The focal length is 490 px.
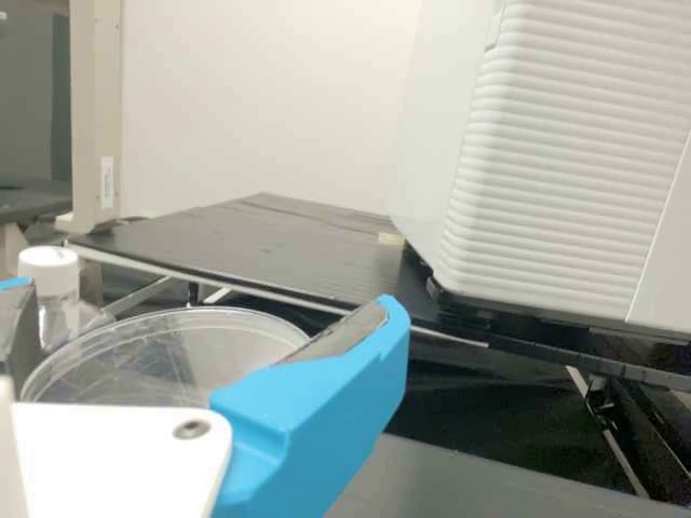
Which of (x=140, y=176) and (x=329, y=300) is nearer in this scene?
(x=329, y=300)

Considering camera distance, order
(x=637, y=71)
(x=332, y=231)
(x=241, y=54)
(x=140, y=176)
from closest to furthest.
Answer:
(x=637, y=71) → (x=332, y=231) → (x=241, y=54) → (x=140, y=176)

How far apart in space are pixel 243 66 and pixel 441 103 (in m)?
0.864

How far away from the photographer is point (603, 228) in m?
0.321

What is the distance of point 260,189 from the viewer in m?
1.226

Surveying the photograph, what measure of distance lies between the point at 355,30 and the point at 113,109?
0.772 meters

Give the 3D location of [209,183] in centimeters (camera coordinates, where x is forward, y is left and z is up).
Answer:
(125.6, 34.8, 19.2)

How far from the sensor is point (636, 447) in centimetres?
53.2

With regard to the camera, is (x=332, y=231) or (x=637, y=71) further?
(x=332, y=231)

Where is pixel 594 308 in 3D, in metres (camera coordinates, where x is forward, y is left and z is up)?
(0.337, -0.171, -0.034)

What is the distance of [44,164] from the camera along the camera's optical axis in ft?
4.388

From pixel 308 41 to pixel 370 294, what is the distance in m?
0.864

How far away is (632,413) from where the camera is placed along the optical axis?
559 millimetres

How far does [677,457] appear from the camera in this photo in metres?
0.438

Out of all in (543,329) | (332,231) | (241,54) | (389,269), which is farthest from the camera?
(241,54)

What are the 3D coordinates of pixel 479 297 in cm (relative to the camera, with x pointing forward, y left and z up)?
(34.0, -9.4, -2.7)

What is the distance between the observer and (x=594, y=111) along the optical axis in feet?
0.990

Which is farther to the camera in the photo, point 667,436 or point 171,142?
point 171,142

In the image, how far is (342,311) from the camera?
42.4 centimetres

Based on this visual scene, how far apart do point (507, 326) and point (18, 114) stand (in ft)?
4.515

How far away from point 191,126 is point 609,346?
110.2 centimetres

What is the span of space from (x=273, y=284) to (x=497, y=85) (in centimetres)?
24.2

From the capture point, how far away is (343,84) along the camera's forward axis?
1129mm
